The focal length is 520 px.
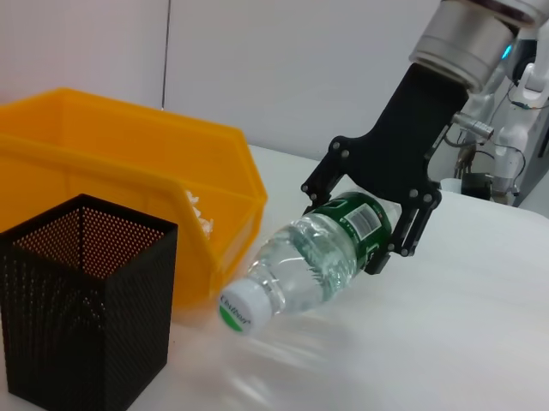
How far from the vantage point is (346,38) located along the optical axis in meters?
0.725

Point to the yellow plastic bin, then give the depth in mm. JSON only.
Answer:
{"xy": [129, 171], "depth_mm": 357}

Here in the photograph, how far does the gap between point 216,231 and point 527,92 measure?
1.560 meters

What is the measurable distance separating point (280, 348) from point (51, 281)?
0.615ft

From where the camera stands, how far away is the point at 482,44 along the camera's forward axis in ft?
1.032

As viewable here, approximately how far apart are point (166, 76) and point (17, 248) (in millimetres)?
584

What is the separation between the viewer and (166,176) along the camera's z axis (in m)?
0.355

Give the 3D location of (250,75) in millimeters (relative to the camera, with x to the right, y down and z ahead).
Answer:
(-28, -196, 776)

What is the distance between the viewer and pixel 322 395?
14.08 inches

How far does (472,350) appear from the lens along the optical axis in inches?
16.89

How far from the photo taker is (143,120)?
481 mm

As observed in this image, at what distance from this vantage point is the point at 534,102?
66.79 inches

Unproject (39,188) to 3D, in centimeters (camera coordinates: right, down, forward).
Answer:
(-16.7, -1.4, 38.5)

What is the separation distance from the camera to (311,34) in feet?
2.409

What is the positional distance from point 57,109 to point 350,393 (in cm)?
35.6

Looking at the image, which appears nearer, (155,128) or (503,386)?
(503,386)

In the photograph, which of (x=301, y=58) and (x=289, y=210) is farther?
(x=301, y=58)
